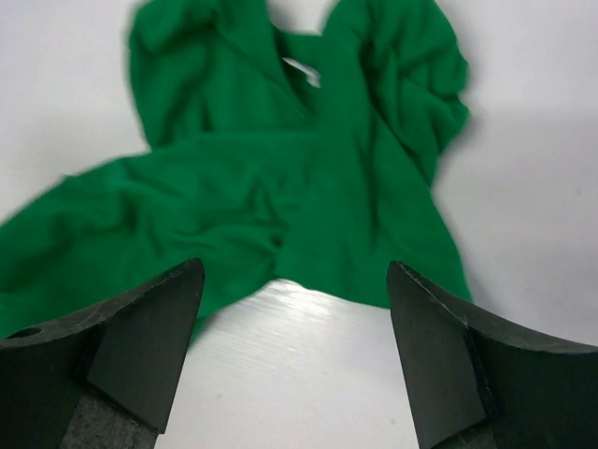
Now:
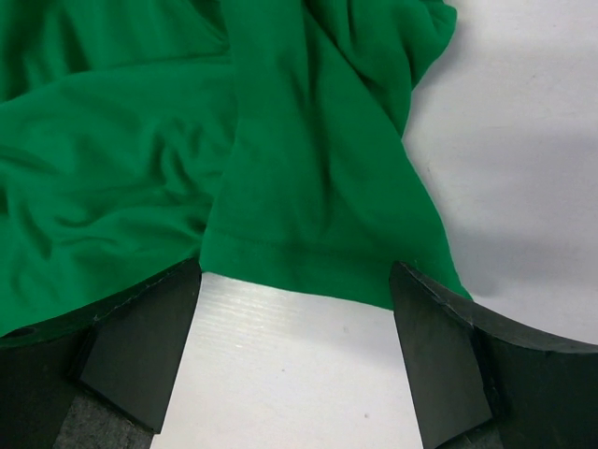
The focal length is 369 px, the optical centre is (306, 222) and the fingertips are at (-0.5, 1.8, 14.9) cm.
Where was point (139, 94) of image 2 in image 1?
[247, 149]
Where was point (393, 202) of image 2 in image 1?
[423, 235]
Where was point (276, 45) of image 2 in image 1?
[350, 123]
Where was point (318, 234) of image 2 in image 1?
[365, 256]
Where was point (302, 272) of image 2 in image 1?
[352, 284]
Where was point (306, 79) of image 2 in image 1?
[366, 146]
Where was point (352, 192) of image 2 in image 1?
[393, 225]
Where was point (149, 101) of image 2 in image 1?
[253, 154]
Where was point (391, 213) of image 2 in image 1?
[421, 243]
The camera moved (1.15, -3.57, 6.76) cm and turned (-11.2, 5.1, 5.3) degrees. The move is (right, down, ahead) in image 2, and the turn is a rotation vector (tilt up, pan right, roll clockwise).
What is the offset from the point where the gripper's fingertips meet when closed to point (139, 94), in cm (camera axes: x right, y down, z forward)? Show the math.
In image 1: (247, 149)
Lens distortion: small
With the camera's turn undone = (247, 149) rotated by (11.2, -5.1, -5.3) degrees = (197, 76)
Parallax in x = 197 - 139 = 58 px
Pixels from centre = 197 - 306 = -109 px
Depth = (focal length * move right - pixels from centre * move ahead) / parallax = (369 * 1.15 - (-109) * 6.76) / 58 = (424.35 - (-736.84)) / 58 = 1161.19 / 58 = 20.0 cm
Right of the camera ≈ -9.2 cm
Down from the camera ≈ -7.0 cm
From the fingertips = (right, down, depth) - fingertips = (-9.2, -7.0, 20.0) - (-0.5, 1.8, 14.9) = (-8.7, -8.8, 5.1) cm
Between the fingers? no
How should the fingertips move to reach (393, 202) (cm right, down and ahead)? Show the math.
In image 1: (423, 235)
Lens distortion: small
With the camera's turn undone = (423, 235) rotated by (11.2, -5.1, -5.3) degrees = (387, 154)
Parallax in y = 154 - 202 = -48 px
Pixels from centre = 154 - 222 = -68 px
Depth = (focal length * move down - pixels from centre * move ahead) / parallax = (369 * (-3.57) - (-68) * 6.76) / (-48) = (-1317.33 - (-459.68)) / (-48) = -857.65 / (-48) = 17.9 cm
Right of the camera = (x - centre x) * depth / focal length = (393 - 306) * 17.9 / 369 = 4.2 cm
Down from the camera = (y - centre y) * depth / focal length = (202 - 222) * 17.9 / 369 = -1.0 cm
From the fingertips = (right, down, depth) - fingertips = (4.2, -1.0, 17.9) - (-0.5, 1.8, 14.9) = (4.7, -2.8, 3.0) cm
Between the fingers? no
